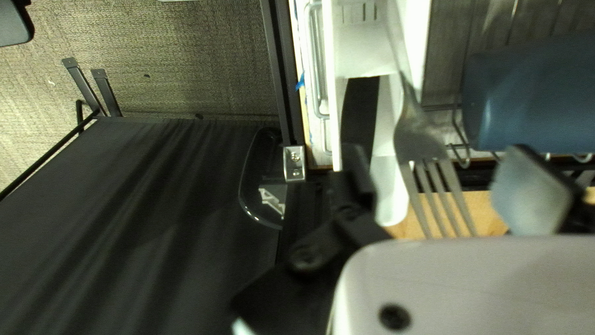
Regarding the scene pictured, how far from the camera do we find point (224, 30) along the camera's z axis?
1103mm

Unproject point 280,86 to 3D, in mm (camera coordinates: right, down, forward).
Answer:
(-13, -67, 284)

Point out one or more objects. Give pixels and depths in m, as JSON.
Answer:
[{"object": "fork", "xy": [421, 136], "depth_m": 0.157}, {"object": "blue cup", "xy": [533, 93], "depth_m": 0.190}]

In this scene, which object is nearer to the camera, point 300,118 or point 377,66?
point 377,66

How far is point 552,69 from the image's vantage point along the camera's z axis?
188mm

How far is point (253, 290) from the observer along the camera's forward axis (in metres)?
0.097

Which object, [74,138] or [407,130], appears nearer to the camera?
[407,130]

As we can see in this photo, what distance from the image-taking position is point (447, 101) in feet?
0.880

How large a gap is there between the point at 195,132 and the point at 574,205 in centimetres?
118.7

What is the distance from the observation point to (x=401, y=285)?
0.073m

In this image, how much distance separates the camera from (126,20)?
1.118 meters

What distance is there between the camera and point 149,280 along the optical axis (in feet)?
2.334

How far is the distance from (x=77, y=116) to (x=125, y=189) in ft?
1.825

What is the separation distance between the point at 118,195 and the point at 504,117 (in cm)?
97.3

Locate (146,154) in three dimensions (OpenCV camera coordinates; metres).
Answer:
(-0.491, -0.037, 1.100)

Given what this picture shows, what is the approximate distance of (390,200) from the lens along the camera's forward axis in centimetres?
20.2

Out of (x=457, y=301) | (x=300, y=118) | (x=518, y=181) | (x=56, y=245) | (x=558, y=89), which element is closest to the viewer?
(x=457, y=301)

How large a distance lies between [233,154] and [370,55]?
950mm
